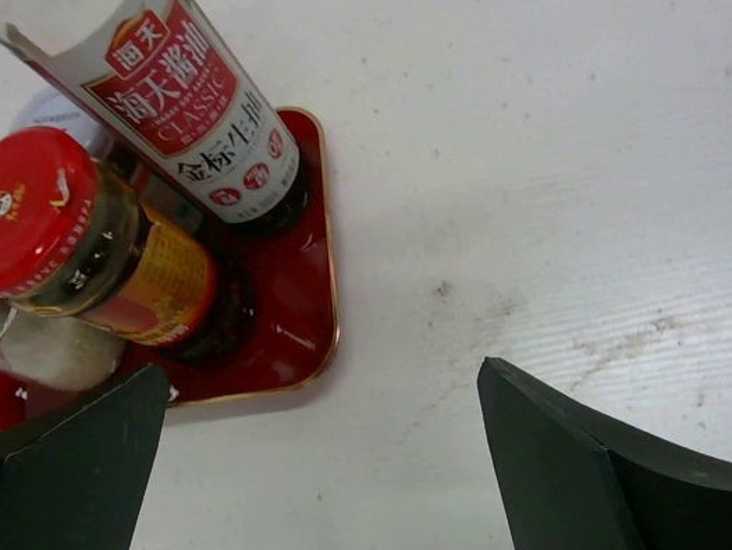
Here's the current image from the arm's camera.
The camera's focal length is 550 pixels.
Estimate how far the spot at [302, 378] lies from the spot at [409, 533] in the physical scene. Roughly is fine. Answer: Around 0.09 meters.
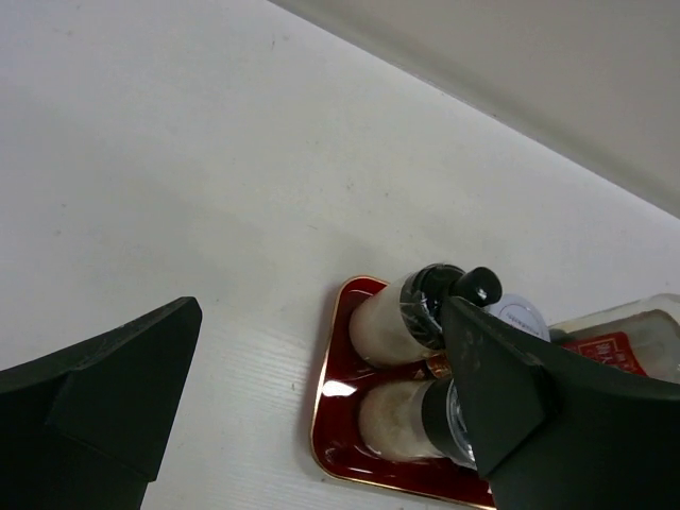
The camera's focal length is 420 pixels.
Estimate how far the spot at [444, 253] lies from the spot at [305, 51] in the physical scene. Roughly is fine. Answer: Around 0.28 meters.
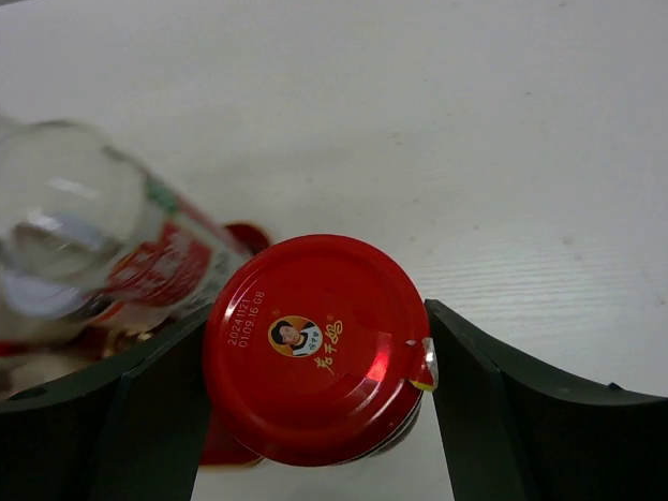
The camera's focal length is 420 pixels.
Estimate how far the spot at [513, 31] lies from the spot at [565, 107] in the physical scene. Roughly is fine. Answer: Around 0.08 meters.
